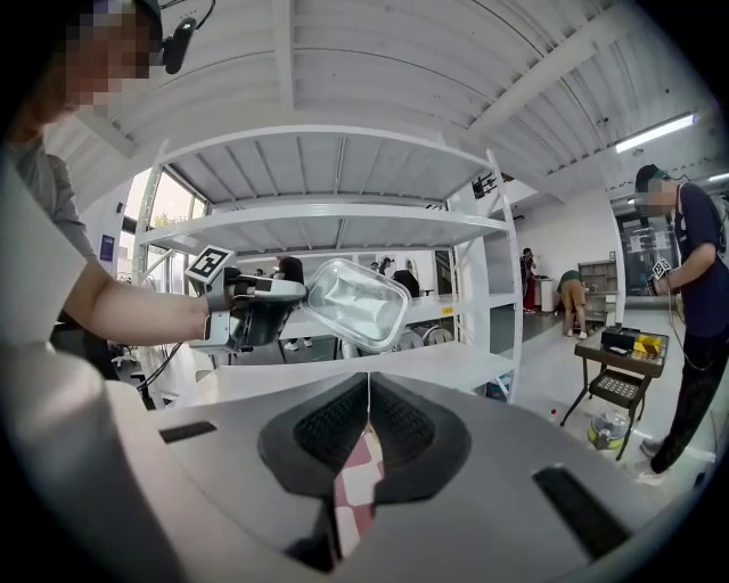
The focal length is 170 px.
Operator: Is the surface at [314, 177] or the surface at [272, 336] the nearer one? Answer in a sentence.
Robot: The surface at [272, 336] is nearer.
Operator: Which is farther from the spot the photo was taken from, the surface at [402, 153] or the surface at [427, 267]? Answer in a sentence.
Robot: The surface at [427, 267], it's more distant.
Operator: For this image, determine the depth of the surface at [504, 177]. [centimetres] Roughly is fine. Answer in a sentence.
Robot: It's about 273 centimetres away.
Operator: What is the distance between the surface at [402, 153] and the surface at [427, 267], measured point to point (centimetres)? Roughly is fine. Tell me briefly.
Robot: Straight line: 295 centimetres.
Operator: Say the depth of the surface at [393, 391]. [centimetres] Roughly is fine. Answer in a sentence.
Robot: Its depth is about 8 centimetres.
